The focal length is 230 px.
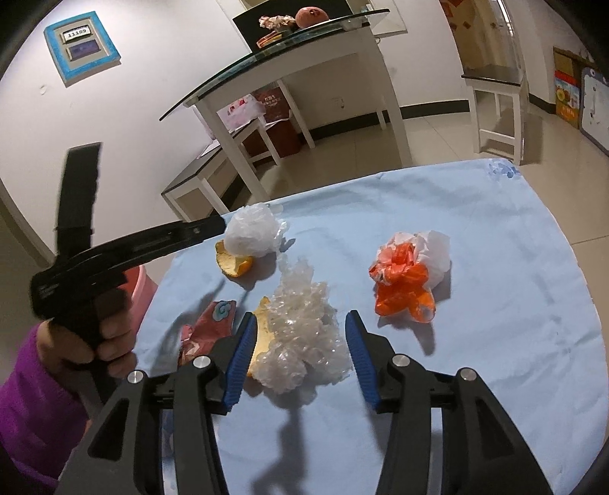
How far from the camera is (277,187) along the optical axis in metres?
1.50

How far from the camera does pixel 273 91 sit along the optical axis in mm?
1419

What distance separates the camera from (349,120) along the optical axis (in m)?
1.62

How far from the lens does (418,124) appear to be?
1370 millimetres

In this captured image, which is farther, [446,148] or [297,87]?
[297,87]

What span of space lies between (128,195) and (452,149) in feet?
5.79

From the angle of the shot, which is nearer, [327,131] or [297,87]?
[297,87]

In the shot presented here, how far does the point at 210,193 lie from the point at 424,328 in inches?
43.80

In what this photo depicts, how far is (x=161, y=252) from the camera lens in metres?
0.13

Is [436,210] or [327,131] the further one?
[327,131]

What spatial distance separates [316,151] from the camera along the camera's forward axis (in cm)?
165.0

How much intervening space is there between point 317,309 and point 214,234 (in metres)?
0.11

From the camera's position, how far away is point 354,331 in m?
0.10

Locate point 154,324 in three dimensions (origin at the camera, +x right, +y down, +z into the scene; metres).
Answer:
(-0.205, 0.092, 0.267)

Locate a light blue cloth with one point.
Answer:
(514,267)

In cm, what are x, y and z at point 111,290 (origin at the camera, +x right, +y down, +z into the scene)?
(-14.0, 2.4, 12.8)

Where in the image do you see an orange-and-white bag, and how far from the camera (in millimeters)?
(409, 274), 131 millimeters

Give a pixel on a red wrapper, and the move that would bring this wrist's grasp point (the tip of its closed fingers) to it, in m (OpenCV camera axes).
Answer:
(208, 329), offset (-0.086, 0.028, 0.062)

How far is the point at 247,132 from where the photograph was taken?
136.5 cm

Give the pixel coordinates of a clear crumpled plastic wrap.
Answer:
(301,335)

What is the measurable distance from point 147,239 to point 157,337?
7.65 inches
